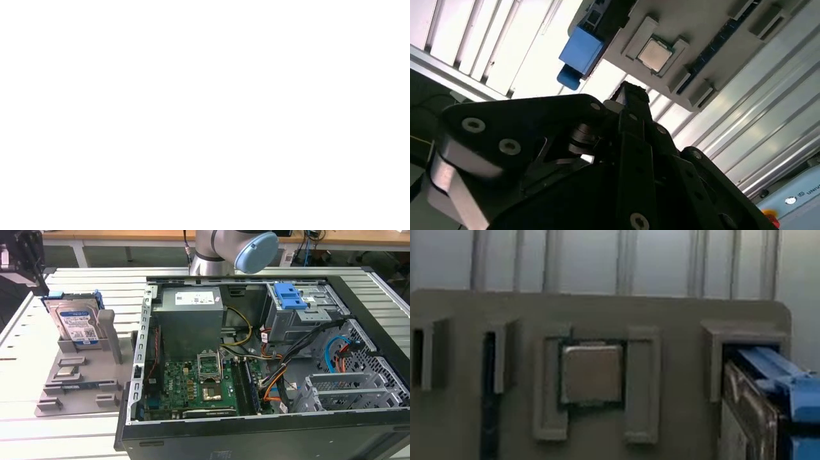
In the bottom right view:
depth reading for the small square chip near (591, 375) (m)	0.325
grip width for the small square chip near (591, 375) (m)	0.031
